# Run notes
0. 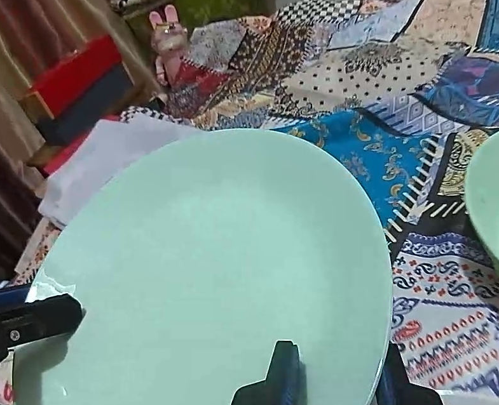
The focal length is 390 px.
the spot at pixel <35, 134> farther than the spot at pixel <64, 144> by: 19.2 inches
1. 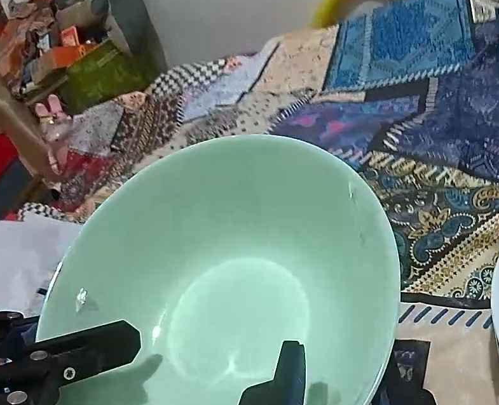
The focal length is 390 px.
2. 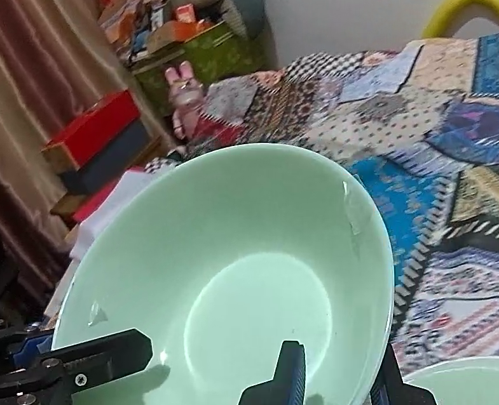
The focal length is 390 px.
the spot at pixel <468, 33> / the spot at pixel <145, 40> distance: 51.9 inches
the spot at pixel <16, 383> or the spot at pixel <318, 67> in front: the spot at pixel <16, 383>
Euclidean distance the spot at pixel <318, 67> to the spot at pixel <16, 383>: 41.1 inches
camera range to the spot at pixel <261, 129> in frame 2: 39.3 inches
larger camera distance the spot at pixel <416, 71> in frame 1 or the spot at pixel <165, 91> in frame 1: the spot at pixel <165, 91> in frame 1
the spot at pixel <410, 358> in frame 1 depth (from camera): 7.3 inches
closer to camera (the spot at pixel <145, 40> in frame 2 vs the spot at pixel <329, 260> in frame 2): the spot at pixel <329, 260> in frame 2
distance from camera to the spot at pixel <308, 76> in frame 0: 22.1 inches
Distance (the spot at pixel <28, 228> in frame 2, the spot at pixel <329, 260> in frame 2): 65.4 inches
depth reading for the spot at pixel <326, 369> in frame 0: 4.3 inches
